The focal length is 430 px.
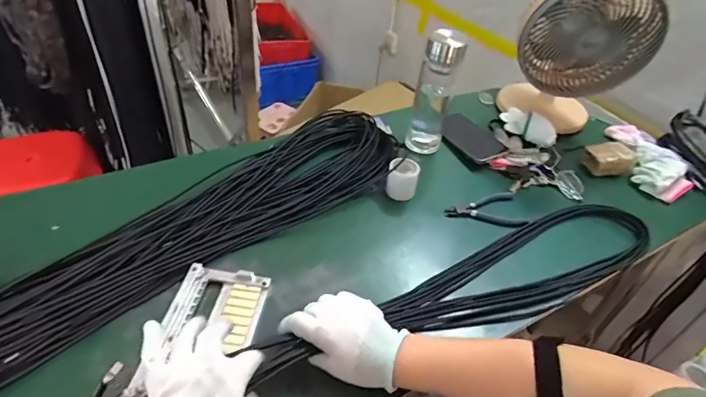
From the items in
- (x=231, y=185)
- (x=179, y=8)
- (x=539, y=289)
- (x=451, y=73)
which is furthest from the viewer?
(x=179, y=8)

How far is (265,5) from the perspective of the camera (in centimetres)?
237.1

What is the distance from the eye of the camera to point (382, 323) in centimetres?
46.9

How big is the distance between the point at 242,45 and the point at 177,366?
953 mm

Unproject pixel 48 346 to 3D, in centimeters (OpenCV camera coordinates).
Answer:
(-31.8, 15.5, 44.9)

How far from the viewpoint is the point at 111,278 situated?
0.506 metres

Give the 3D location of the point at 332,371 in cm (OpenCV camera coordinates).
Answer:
(-2.2, 18.0, 44.7)

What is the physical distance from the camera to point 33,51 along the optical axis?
96.2 centimetres

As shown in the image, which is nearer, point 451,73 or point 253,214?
point 253,214

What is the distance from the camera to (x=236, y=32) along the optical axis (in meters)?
1.111

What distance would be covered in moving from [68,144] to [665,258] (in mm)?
1534

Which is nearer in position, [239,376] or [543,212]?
[239,376]

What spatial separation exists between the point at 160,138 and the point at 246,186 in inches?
20.36

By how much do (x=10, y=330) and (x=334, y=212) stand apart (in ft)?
1.317

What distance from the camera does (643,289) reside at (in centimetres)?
97.8

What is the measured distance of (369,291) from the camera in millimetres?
584

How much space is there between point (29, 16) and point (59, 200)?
0.583 meters

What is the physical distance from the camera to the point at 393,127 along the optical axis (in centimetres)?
81.9

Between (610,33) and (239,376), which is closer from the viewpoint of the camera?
(239,376)

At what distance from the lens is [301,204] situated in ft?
2.113

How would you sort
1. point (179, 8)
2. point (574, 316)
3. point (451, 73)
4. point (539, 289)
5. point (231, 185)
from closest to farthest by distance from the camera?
point (539, 289)
point (231, 185)
point (451, 73)
point (574, 316)
point (179, 8)

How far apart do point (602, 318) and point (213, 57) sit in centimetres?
124.6

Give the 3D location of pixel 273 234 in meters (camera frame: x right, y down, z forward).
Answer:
(-0.110, 0.050, 0.599)
